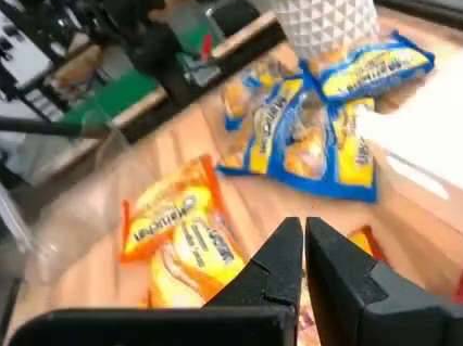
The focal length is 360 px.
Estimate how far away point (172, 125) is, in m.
0.660
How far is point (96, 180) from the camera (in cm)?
49.8
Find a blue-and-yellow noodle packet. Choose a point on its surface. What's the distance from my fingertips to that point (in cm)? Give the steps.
Where the fingertips would meet: pixel (308, 237), depth ≈ 10.9 cm
Blue-and-yellow noodle packet: pixel (358, 73), depth ≈ 42.9 cm
Forward = object depth − fingertip depth = 42.9 − 10.9 = 32.0 cm
Right of the fingertips ≈ 9.1 cm
Down from the fingertips ≈ -14.4 cm
Straight-line distance = √(forward² + right² + down²) = √(32.0² + 9.1² + (-14.4)²) = 36.3 cm
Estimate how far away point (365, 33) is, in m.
0.483
